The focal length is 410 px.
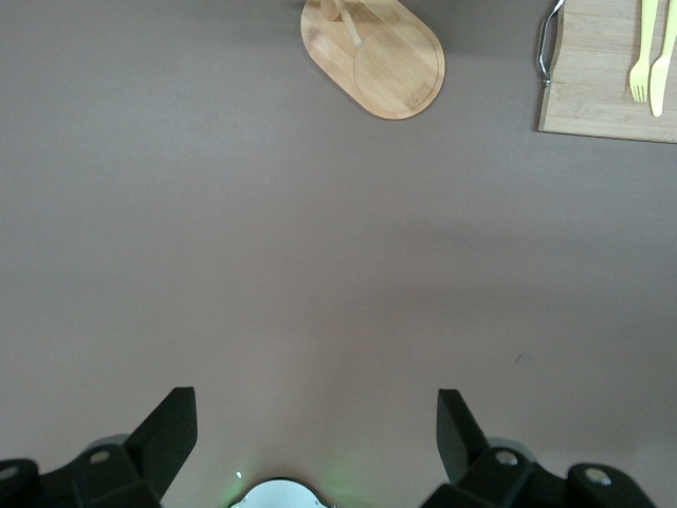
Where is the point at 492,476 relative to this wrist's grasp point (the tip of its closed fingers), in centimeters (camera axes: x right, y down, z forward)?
(4.7, -1.0, -6.6)

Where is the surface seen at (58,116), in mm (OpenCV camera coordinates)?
(-407, -203, 584)

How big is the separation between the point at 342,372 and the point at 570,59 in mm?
574

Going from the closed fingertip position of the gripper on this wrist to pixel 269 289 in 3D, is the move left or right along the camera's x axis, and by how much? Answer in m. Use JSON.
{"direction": "left", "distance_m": 0.104}

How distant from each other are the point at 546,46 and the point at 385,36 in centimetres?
23.0

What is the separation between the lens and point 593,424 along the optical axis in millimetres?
707

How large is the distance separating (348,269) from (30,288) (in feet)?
1.635

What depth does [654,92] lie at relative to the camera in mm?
577

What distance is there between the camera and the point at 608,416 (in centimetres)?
70.4

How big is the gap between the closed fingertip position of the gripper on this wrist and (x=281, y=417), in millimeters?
573

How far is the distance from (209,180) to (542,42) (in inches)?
20.30

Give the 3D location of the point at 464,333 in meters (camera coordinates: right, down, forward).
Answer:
(0.200, 0.123, 0.667)

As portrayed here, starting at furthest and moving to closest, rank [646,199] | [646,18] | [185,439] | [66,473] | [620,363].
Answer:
1. [620,363]
2. [646,199]
3. [646,18]
4. [185,439]
5. [66,473]

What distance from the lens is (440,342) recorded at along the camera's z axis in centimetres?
66.9

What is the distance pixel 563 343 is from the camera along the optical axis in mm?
674

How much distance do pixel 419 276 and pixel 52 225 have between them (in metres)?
0.567

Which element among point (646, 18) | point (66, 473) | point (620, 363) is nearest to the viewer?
point (66, 473)

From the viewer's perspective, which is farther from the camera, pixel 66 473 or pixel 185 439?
pixel 185 439

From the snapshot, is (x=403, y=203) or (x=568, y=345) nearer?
(x=403, y=203)

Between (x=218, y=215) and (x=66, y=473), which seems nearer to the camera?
(x=66, y=473)

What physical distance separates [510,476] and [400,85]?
56.6 centimetres

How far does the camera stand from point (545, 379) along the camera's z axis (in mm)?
687

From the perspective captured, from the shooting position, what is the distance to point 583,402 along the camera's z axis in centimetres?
69.8

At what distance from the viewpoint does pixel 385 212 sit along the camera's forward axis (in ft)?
2.044

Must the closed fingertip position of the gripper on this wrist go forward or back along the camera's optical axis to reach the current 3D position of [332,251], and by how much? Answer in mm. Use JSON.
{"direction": "forward", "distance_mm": 470}

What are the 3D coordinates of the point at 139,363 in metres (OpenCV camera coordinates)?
(-0.331, 0.171, 0.665)

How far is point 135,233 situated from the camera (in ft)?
2.038
